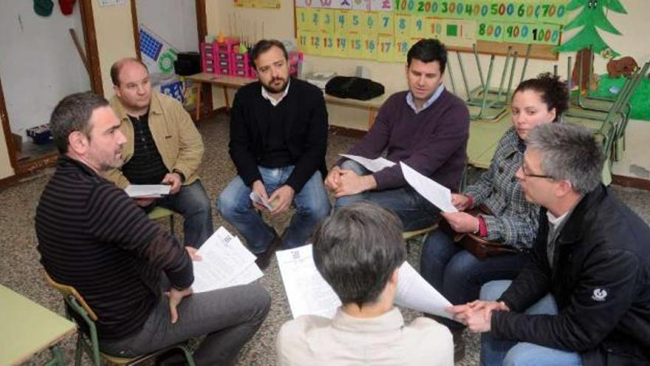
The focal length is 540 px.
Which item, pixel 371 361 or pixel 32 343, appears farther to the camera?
pixel 32 343

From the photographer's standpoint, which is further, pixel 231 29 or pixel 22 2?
pixel 231 29

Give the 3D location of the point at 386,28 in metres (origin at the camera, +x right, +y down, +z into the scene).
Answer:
(0.51, -1.27, 4.41)

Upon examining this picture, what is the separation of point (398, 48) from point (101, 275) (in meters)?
3.38

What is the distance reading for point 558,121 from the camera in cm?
202

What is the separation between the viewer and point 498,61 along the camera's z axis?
398 cm

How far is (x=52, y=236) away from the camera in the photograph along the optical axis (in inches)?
60.9

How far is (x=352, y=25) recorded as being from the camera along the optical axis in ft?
15.0

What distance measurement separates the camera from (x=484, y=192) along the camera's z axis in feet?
7.70

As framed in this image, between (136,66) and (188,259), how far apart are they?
119 cm

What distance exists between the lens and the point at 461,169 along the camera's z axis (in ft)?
8.31

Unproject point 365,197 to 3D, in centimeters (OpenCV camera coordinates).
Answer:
(19, 7, 253)

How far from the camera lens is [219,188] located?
12.8 feet

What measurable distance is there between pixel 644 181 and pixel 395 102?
2.22 meters

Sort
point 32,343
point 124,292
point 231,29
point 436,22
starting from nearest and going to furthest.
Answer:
1. point 32,343
2. point 124,292
3. point 436,22
4. point 231,29

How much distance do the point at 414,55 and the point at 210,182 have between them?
6.76 feet

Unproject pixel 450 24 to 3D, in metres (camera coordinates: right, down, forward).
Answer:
(0.96, -1.21, 4.09)

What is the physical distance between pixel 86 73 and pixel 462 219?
3.67 metres

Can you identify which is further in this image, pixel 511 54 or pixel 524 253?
pixel 511 54

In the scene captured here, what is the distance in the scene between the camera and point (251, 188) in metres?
2.79

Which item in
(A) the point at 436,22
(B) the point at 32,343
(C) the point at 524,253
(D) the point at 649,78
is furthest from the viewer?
(A) the point at 436,22

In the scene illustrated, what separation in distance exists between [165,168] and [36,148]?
2.21 metres

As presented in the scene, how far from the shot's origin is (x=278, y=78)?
8.95 ft
